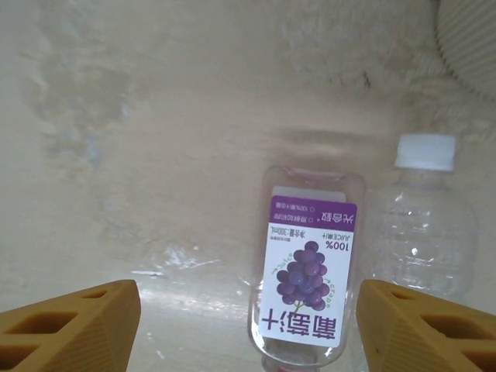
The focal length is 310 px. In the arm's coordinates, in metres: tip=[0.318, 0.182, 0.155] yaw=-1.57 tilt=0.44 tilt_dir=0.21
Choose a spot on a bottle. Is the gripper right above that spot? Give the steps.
Bottle: pixel (304, 283)
Spot straight below the gripper: (265, 232)
Offset right in the image ≈ 0.024 m
Offset up in the image ≈ -0.032 m
Image right, in the arm's axes = (cos(yaw), sin(yaw)) = (cos(-1.57), sin(-1.57)) = (0.001, -1.000)
Image up, in the arm's axes = (-sin(yaw), cos(yaw)) = (1.000, 0.001)
Move = offset right × image right + offset up × image up = 0.024 × (0.001, -1.000) + (-0.032) × (1.000, 0.001) = (-0.032, -0.024) m
Goal = tip + move = (0.318, 0.182) + (-0.032, -0.024) = (0.286, 0.158) m
Length of the move = √((-0.032)² + (-0.024)²) = 0.040 m
Lined up (within 0.02 m)? 0.040 ≥ 0.02, so no
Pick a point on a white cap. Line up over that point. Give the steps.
White cap: pixel (421, 151)
Spot straight below the gripper: (265, 232)
Offset right in the image ≈ 0.091 m
Offset up in the image ≈ 0.050 m
Image right, in the arm's axes = (cos(yaw), sin(yaw)) = (cos(-1.57), sin(-1.57)) = (0.001, -1.000)
Image up, in the arm's axes = (-sin(yaw), cos(yaw)) = (1.000, 0.001)
Move = offset right × image right + offset up × image up = 0.091 × (0.001, -1.000) + 0.050 × (1.000, 0.001) = (0.050, -0.091) m
Goal = tip + move = (0.318, 0.182) + (0.050, -0.091) = (0.368, 0.091) m
Length of the move = √(0.050² + (-0.091)²) = 0.104 m
Lined up already (within 0.02 m)? 0.104 ≥ 0.02, so no
